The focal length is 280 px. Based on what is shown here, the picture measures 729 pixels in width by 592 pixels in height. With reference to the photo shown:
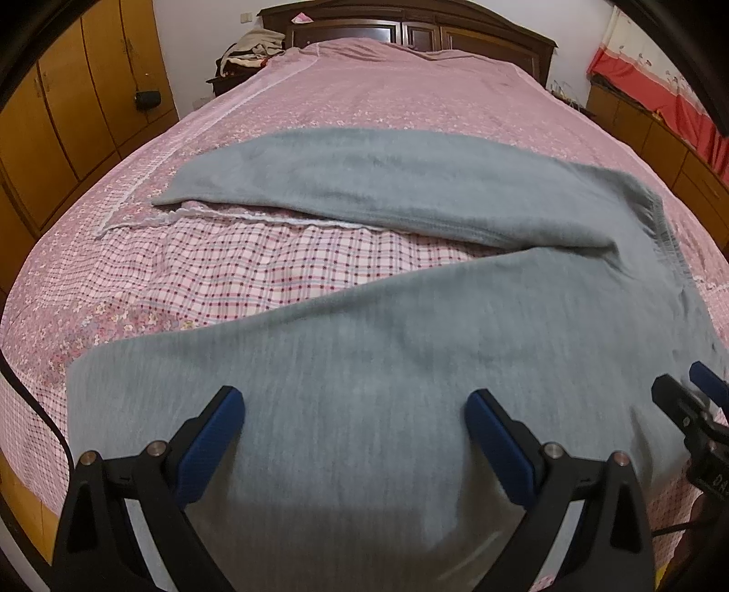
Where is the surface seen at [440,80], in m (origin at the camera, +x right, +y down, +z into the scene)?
(0.258, -0.698, 0.604)

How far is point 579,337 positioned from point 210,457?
193 millimetres

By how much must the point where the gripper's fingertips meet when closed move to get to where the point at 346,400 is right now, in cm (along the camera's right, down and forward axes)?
(-0.4, 0.5, -1.1)

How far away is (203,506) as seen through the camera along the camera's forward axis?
0.090 meters

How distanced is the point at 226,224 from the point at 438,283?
6.22 inches

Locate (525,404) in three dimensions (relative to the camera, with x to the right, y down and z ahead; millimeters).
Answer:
(82, 45, 111)

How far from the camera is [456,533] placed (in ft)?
0.273

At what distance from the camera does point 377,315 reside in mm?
140

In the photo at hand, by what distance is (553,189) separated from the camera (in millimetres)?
223

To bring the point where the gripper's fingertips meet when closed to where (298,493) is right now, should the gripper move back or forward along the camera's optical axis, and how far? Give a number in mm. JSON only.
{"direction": "back", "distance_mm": 34}

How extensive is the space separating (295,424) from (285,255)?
0.104 m

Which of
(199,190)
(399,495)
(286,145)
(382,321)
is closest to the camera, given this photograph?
(399,495)

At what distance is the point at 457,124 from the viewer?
319 mm

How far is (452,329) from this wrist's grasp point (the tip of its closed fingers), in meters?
0.055

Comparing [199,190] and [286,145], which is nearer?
[199,190]

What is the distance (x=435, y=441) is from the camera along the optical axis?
107 millimetres

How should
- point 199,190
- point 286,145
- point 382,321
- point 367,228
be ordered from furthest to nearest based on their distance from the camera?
point 286,145 → point 199,190 → point 367,228 → point 382,321

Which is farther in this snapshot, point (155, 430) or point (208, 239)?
point (208, 239)

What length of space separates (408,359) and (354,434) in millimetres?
42

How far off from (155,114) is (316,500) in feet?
8.037

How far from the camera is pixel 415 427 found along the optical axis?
0.364 ft

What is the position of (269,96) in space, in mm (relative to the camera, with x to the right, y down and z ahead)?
(-199, -499, 490)

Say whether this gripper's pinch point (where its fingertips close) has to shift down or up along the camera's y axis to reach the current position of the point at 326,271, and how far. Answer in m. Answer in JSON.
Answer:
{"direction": "up", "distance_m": 0.057}

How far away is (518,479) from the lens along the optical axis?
0.204 ft

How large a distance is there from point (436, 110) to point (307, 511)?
0.516 m

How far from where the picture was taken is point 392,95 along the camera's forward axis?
0.425 m

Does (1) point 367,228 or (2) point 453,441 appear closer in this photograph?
(2) point 453,441
